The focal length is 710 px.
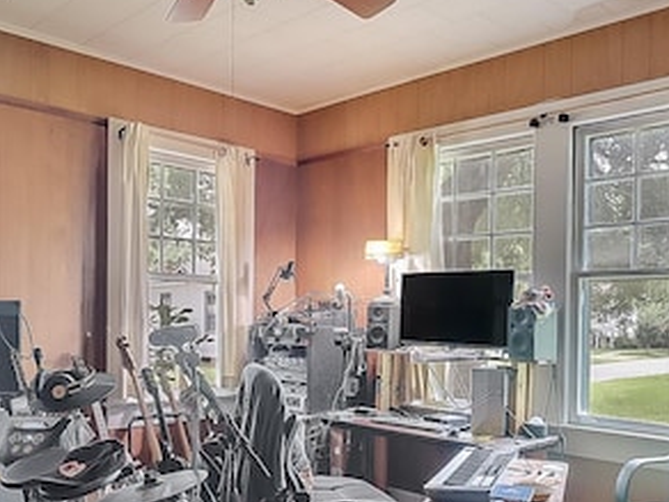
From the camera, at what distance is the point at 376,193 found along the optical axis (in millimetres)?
4974

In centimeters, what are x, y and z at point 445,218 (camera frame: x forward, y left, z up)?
(469, -70, 19)

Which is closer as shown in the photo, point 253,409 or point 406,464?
point 253,409

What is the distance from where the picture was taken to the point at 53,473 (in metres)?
1.67

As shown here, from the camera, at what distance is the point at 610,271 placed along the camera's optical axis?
3.89 metres

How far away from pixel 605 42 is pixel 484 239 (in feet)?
4.06

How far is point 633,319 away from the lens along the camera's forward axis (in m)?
3.85

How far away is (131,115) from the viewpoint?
4.53m

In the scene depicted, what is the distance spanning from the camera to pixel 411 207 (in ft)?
15.2

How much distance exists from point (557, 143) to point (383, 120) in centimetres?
132

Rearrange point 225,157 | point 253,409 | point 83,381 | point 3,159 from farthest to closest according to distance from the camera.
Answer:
point 225,157
point 3,159
point 253,409
point 83,381

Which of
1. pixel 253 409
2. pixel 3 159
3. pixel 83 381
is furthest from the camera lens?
pixel 3 159

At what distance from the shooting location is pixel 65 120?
4.20 meters

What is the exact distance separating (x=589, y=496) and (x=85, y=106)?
11.9 feet

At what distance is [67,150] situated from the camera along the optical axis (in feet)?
13.8

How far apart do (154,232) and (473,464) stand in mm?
2672

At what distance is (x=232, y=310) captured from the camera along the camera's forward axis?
189 inches

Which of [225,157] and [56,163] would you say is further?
[225,157]

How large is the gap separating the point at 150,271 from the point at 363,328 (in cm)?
146

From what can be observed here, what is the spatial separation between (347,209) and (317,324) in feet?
3.20

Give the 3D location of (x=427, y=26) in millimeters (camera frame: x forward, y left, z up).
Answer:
(4078, -488, 1190)

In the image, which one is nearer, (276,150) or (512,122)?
(512,122)

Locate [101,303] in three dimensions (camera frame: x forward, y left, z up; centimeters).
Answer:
(422, 142, -33)
